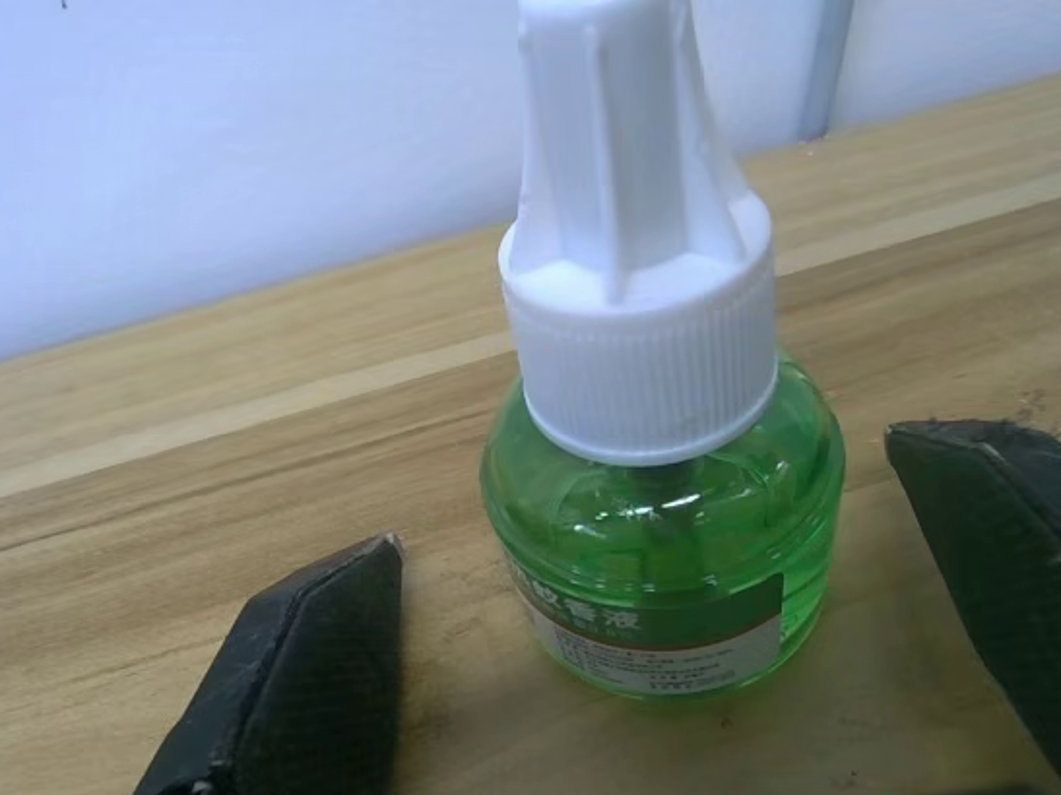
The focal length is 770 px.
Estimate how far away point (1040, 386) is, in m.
0.13
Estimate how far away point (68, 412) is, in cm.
15.3
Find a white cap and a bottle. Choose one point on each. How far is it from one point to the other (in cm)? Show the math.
White cap: at (633, 256), depth ≈ 6.2 cm
Bottle: at (664, 460), depth ≈ 7.5 cm
Offset in the image plane ≈ 1.7 cm
Depth offset = 7.5 − 6.2 = 1.3 cm
Distance = √(offset in the image plane² + depth offset²) = √(1.7² + 1.3²) = 2.1 cm
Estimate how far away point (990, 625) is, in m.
0.08
